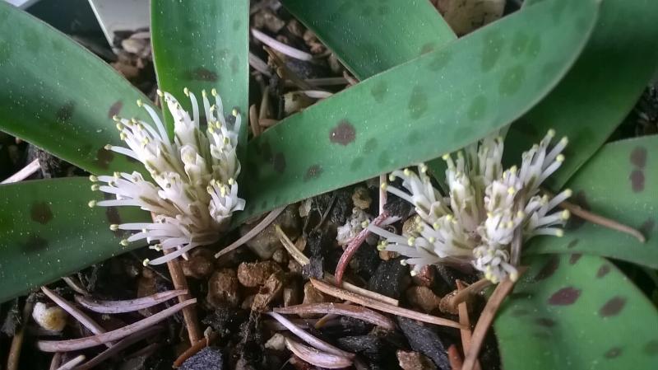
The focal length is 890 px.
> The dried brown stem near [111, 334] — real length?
~2.7 cm
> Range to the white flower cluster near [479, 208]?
~13.8 cm
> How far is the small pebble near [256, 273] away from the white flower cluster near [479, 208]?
~4.0 cm
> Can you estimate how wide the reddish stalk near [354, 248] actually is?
~0.2 cm
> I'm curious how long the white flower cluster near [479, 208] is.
~3.1 cm
